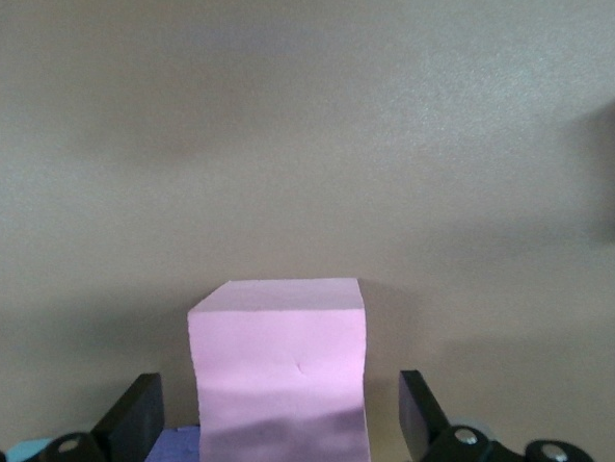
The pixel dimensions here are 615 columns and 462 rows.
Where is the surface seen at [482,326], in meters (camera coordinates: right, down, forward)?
(0.085, 0.046, 0.195)

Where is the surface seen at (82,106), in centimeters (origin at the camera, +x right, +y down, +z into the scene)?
(-11.3, -6.2, 20.1)

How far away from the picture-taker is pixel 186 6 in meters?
0.194

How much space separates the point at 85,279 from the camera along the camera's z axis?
0.677 ft

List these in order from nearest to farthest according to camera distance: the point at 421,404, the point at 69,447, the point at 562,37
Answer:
the point at 69,447, the point at 421,404, the point at 562,37

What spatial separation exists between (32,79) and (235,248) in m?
0.134

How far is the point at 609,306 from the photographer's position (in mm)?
190

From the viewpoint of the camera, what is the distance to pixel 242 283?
19.5cm

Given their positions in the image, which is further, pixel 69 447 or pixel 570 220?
pixel 570 220

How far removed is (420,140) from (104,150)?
0.156 metres

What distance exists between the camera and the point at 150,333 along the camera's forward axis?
206mm

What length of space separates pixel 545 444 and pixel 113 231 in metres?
0.197

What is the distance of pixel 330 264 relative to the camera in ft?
0.647

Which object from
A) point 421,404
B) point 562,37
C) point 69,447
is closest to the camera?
point 69,447

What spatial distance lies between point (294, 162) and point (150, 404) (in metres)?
0.119

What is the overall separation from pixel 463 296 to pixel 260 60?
15.0 cm

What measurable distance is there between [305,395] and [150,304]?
0.105 meters

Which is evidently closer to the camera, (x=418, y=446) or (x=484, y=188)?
(x=418, y=446)

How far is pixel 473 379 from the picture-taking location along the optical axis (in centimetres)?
19.6

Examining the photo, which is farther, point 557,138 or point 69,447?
point 557,138

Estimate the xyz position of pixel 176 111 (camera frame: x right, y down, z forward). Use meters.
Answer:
(-0.065, -0.059, 0.198)

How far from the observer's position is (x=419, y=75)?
0.190m

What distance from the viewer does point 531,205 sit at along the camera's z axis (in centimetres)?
19.0
